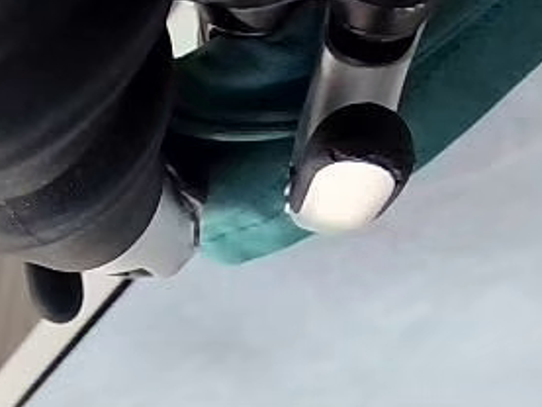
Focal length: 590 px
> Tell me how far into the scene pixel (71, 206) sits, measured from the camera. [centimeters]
about 7.2 cm
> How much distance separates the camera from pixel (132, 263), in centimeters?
about 11.5 cm
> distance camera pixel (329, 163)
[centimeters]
about 11.1 cm
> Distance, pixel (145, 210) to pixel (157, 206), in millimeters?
about 13 mm
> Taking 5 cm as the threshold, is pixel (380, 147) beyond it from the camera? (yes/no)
yes
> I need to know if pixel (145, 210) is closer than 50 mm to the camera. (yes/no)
no
